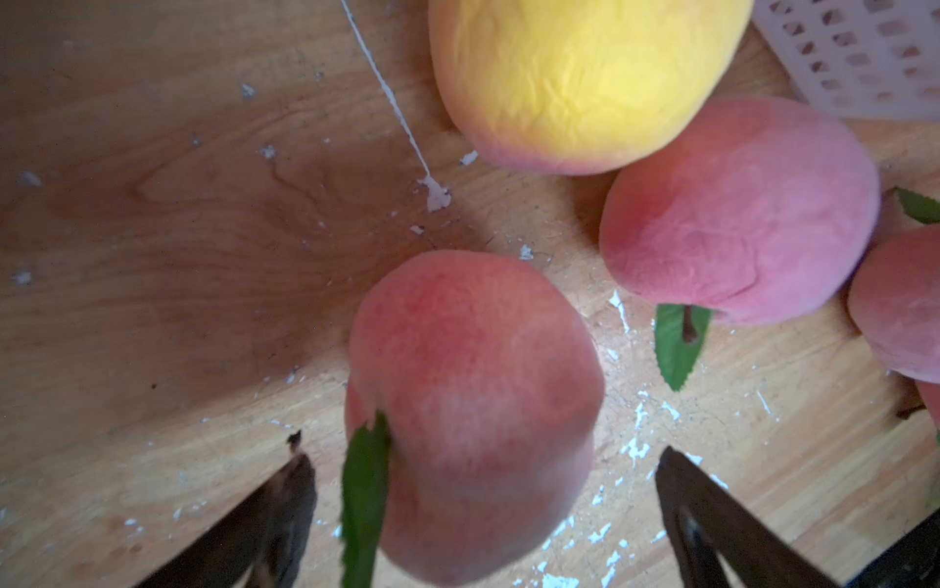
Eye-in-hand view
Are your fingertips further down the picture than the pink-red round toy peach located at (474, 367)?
Yes.
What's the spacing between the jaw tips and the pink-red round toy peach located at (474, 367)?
1.7 inches, roughly.
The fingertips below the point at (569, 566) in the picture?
No.
